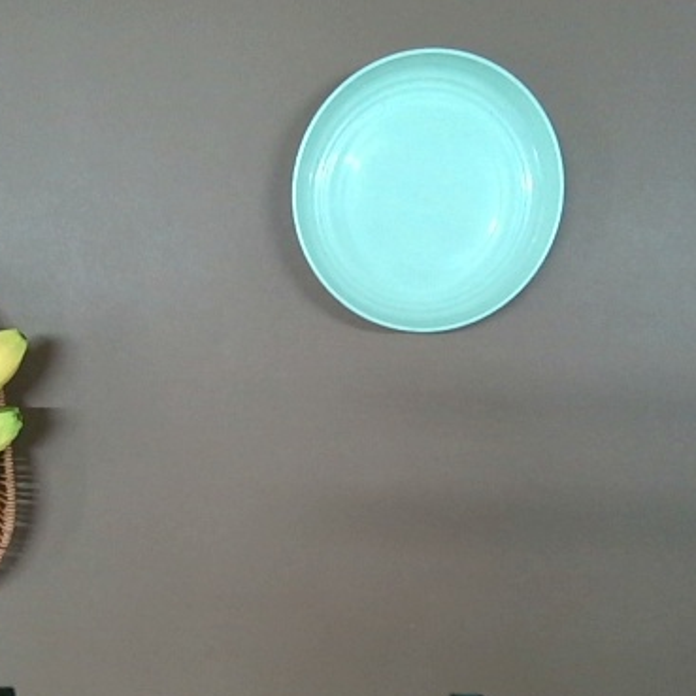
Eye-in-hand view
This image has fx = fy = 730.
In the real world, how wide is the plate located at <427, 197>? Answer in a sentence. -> The span of the plate located at <427, 197> from edge to edge is 197 mm.
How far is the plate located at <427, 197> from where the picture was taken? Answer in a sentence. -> The photo places the plate located at <427, 197> at a depth of 553 mm.
